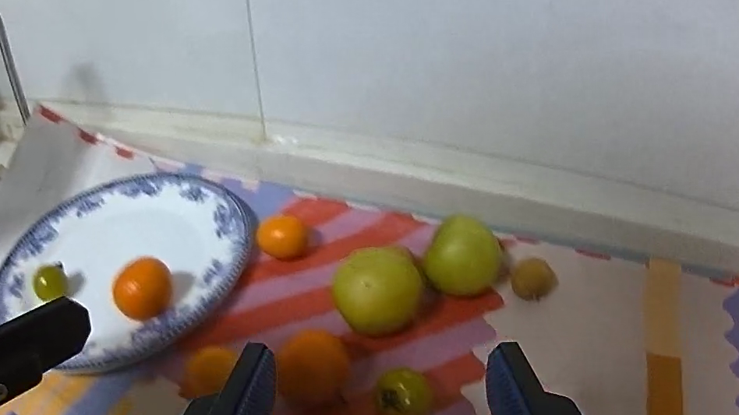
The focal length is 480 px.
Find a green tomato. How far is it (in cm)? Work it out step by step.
Location: (402, 392)
Edge pixels: (375, 402), (432, 390)
Apparent span = sqrt((432 - 375)^2 + (402 - 390)^2) = 58 px
True span ≈ 2.8 cm
Depth = focal length * true span / apparent span = 480 * 2.8 / 58 = 23.2 cm
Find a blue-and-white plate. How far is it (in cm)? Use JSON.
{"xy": [189, 223], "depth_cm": 36.2}
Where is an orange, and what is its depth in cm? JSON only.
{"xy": [142, 286], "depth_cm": 26.8}
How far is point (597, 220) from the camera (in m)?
0.303
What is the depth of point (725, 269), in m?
0.279
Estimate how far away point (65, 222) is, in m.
0.359
